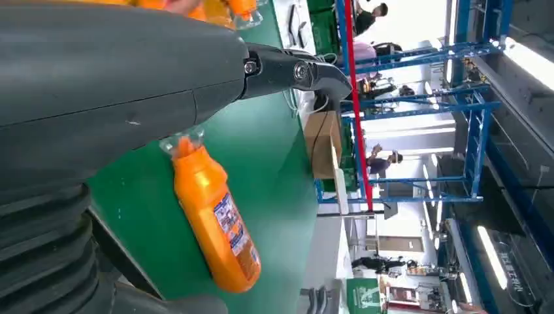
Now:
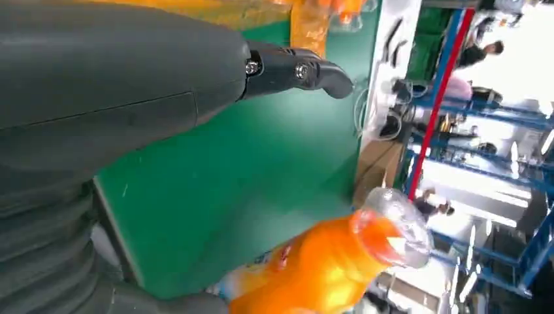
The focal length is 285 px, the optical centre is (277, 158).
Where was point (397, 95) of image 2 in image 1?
hidden
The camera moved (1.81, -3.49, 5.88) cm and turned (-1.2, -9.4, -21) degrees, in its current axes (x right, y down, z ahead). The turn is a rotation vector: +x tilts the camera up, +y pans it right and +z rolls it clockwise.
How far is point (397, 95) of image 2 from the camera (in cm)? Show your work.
In image 1: hidden, so can't triangulate
Depth ≈ 87.2 cm
